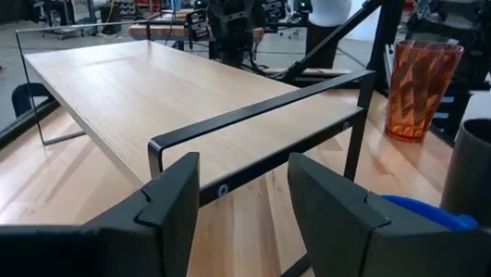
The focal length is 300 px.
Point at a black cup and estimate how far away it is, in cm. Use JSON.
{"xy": [480, 186], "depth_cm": 24.7}
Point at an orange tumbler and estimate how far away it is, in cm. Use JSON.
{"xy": [426, 60], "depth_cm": 43.6}
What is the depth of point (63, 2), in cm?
512.9
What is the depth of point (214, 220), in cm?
34.3
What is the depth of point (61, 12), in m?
5.202
